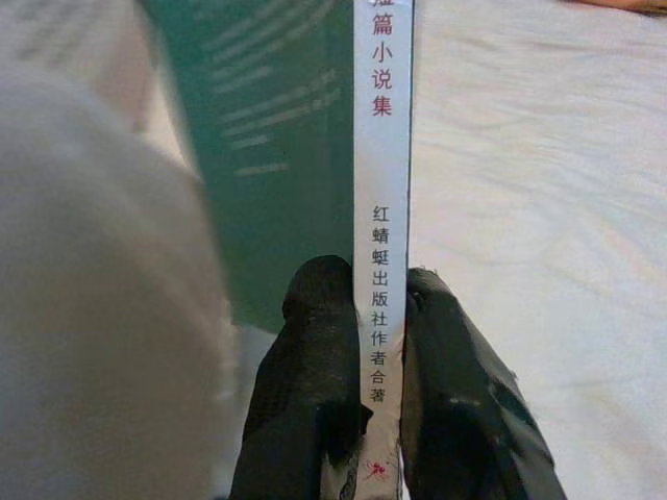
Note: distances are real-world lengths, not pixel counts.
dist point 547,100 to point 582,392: 39.6 cm.
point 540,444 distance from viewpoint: 6.2 cm.
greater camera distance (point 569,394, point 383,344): Point 569,394.
